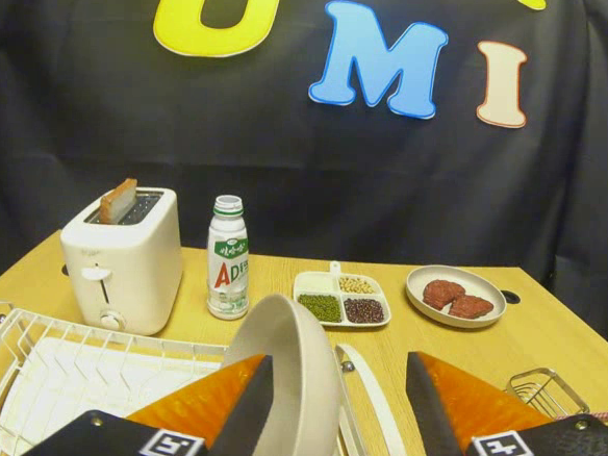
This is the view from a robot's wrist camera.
- point (x=101, y=257) depth value: 0.341 meters
- depth reading for the worktop at pixel (x=571, y=336): 0.438 meters
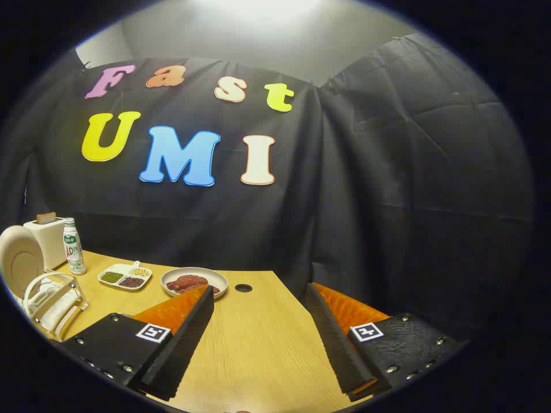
- point (x=155, y=260) depth value: 0.674 meters
- depth reading for point (x=128, y=172): 0.632 meters
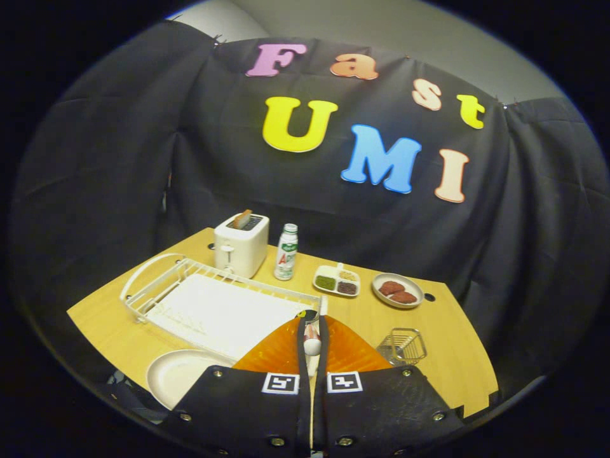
- the table at pixel (x=450, y=356) depth value: 0.324 meters
- depth reading for the divided condiment dish at pixel (x=337, y=280): 0.661 meters
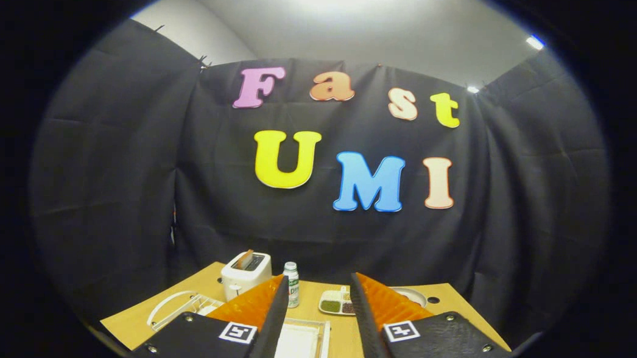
- point (x=327, y=331) depth value: 0.340 meters
- depth reading for point (x=431, y=298): 0.536 meters
